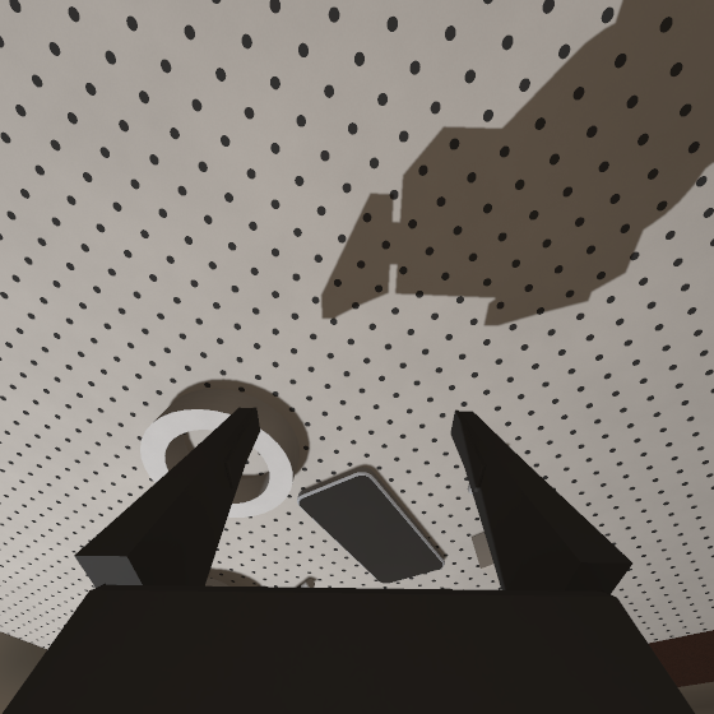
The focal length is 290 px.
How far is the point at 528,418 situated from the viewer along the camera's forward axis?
21.2 cm

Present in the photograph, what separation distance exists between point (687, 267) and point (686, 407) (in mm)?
104

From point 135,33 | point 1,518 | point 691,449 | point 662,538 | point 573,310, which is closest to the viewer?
point 135,33

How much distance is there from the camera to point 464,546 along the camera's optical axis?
286mm

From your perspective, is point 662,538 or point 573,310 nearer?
point 573,310

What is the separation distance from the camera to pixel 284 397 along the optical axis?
0.696 feet

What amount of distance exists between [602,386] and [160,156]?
0.962ft

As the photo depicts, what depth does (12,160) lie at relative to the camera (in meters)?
0.15

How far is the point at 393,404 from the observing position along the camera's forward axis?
0.693 feet

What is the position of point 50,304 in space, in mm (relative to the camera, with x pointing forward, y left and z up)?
(186, 193, 33)

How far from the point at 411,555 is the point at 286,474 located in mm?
161

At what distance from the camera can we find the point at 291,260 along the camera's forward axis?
0.17 m

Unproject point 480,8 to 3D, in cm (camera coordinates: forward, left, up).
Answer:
(11.9, -5.0, 14.1)

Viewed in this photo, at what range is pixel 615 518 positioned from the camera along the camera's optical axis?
25.8 centimetres

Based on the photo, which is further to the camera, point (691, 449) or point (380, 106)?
point (691, 449)

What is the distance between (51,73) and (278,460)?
0.23m

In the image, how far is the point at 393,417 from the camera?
21.7cm

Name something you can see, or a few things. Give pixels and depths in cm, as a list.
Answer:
- phone (371,525): 26.4 cm
